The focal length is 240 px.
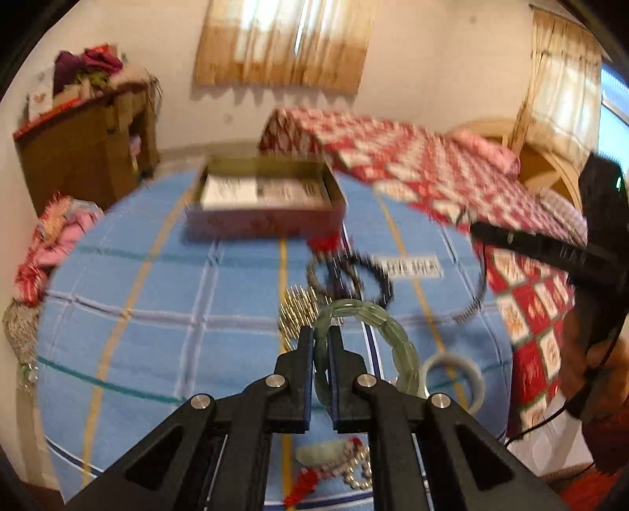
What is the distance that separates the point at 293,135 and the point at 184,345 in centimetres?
98.6

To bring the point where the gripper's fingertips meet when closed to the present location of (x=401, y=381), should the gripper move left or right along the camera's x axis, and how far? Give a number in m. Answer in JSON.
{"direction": "right", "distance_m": 0.047}

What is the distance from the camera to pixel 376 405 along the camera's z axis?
61 millimetres

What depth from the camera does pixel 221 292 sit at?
0.739 feet

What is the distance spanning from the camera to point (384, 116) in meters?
2.20

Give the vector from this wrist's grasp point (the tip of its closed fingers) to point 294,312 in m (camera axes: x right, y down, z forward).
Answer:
(-0.021, 0.005, 0.095)

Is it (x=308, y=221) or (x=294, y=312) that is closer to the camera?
(x=294, y=312)

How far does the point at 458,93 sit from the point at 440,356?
9.250 feet

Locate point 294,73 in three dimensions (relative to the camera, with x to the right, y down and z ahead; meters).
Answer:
(-0.195, -1.698, 1.563)

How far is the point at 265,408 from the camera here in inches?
2.37

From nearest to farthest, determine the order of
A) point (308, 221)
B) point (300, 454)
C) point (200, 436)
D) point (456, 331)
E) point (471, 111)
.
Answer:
point (200, 436) < point (300, 454) < point (456, 331) < point (308, 221) < point (471, 111)

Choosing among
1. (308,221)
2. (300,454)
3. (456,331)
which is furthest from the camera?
(308,221)

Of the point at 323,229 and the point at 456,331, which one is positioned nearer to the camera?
the point at 456,331

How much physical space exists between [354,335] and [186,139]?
2.29 metres

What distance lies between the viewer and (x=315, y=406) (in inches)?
6.50

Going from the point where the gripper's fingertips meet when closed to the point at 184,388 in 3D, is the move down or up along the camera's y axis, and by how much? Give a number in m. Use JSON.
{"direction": "down", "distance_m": 0.055}

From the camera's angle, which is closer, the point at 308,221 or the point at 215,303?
the point at 215,303

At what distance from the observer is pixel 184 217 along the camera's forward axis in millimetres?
294

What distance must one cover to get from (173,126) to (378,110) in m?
2.05

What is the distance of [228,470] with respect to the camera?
3.7 centimetres

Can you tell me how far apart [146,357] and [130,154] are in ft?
4.39

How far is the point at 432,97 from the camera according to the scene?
6.574 ft

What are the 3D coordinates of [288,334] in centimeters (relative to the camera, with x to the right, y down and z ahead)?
(-2.5, 5.6, 20.8)

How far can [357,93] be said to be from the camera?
6.331ft

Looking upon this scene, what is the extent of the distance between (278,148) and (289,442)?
1268mm

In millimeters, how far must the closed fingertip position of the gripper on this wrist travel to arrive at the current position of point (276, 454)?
98

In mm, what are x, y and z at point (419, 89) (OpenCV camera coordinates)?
(1154, -2055, 1982)
